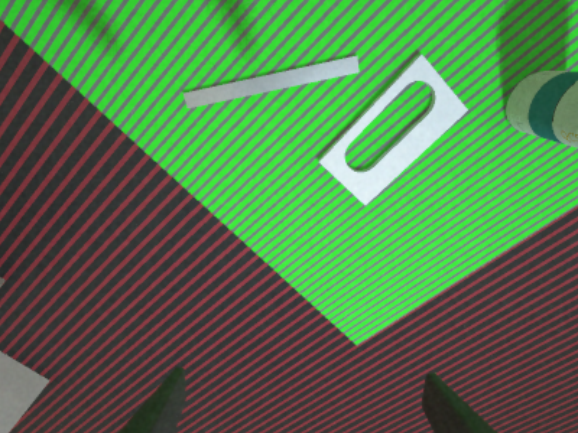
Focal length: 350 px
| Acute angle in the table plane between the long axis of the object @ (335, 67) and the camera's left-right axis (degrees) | 11 |
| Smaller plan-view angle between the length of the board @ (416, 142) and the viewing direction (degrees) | 39 |
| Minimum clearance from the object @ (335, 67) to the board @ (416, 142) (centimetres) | 2.9 |
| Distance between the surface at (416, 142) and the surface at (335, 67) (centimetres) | 10.4 |
